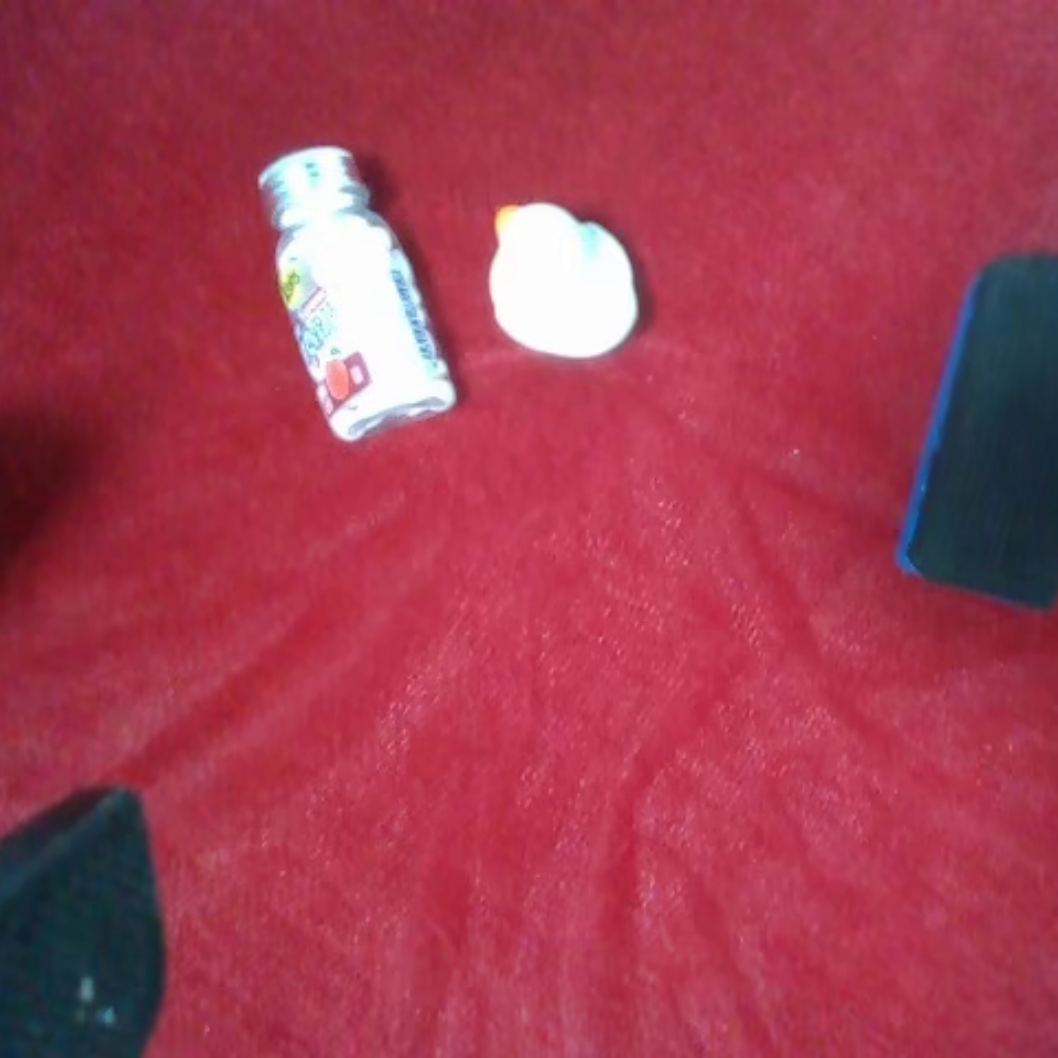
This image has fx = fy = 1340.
Operator: Trimming a strip off just one side edge, which side, left or right, would you crop to cut out the white duck but keep the bottle near (347,285)?
Robot: right
Operator: Looking through the camera, which side of the white duck does the bottle near (347,285) not sit on, right or left?
Robot: right
